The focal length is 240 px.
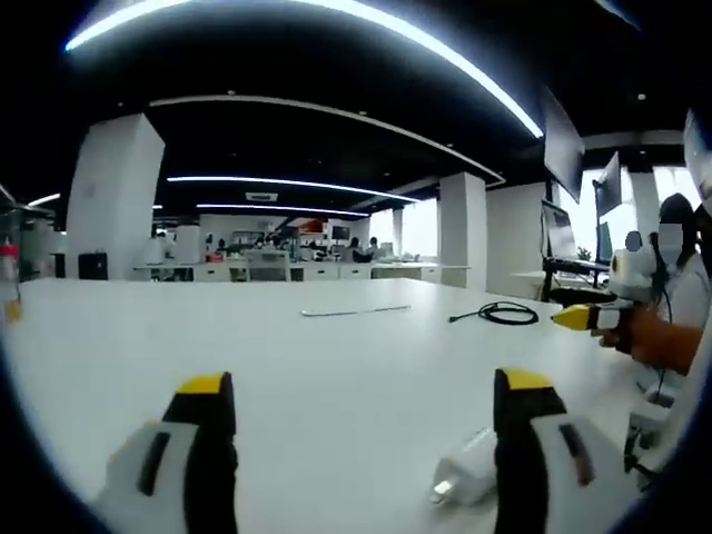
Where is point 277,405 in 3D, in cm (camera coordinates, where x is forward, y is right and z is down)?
(18.6, -7.9, 13.4)

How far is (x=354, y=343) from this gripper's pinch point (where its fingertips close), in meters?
0.25

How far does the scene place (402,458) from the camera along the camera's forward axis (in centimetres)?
12.5

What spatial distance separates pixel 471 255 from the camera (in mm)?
4294

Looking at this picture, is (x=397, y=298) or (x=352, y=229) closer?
(x=397, y=298)

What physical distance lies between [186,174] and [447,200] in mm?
5719

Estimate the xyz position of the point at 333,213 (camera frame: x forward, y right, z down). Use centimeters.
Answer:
(593.0, -69.9, -136.5)

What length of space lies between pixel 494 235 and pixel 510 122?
9.994 feet

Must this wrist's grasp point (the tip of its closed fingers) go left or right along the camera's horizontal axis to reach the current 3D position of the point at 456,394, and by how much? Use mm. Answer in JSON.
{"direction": "right", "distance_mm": 105}

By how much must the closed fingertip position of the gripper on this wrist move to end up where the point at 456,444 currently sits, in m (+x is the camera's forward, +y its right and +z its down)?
(0.009, 0.079, 0.090)

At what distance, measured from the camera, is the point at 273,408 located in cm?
18.0

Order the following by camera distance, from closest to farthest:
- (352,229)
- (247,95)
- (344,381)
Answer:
(344,381)
(247,95)
(352,229)

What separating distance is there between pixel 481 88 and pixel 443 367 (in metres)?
2.97

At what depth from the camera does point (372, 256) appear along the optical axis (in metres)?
3.75

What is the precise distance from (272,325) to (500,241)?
5.56 m

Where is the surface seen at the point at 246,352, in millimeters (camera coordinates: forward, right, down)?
(298, -166, 126)

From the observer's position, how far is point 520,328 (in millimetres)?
394

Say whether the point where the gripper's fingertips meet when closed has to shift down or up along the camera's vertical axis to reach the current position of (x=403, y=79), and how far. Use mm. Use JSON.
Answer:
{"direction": "up", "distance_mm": 2089}

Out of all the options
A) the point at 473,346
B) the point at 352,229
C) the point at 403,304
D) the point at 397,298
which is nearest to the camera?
the point at 473,346

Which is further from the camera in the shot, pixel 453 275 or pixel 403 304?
pixel 453 275

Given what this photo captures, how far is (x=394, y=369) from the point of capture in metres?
0.28

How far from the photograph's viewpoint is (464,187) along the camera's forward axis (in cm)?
428.3

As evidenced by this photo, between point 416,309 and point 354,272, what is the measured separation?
2188mm

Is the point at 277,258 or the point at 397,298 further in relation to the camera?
the point at 277,258

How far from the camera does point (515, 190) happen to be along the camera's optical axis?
14.222 feet

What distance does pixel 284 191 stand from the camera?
17.360 feet

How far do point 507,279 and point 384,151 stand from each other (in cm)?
380.7
